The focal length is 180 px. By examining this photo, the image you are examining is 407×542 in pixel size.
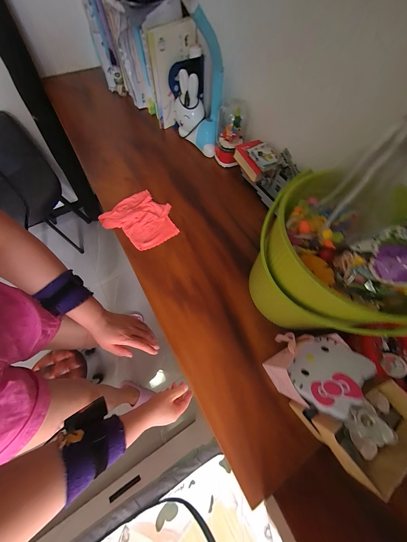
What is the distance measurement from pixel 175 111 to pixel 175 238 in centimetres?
53.4

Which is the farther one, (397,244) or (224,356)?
(224,356)

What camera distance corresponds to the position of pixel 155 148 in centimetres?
79.7

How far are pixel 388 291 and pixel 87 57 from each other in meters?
1.471

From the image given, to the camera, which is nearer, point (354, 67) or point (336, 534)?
point (336, 534)

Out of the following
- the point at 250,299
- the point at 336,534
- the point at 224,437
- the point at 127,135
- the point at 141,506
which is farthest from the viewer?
the point at 127,135

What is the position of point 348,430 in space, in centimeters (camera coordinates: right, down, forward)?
(22.7, 24.9, 28.0)

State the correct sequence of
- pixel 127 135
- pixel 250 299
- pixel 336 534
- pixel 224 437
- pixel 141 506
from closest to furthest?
pixel 336 534 → pixel 224 437 → pixel 250 299 → pixel 141 506 → pixel 127 135

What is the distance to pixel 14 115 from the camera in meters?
0.990

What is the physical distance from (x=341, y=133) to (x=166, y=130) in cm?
70.6

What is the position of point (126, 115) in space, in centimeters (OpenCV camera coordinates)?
(-40.4, -81.1, 93.1)

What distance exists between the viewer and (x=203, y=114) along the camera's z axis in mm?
669

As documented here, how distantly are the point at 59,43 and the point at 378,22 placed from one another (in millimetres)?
1303

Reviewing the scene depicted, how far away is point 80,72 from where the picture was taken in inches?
36.50

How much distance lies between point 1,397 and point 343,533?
636mm

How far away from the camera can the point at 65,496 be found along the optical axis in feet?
0.831

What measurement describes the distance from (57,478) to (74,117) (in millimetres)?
1467

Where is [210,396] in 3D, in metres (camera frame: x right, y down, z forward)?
(0.015, 0.265, 0.379)

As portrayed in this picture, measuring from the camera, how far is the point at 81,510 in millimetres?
765

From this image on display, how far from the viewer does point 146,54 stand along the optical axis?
645mm

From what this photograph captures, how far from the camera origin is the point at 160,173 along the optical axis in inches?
29.41

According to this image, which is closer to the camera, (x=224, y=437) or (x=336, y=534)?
(x=336, y=534)

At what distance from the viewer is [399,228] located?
0.247 meters
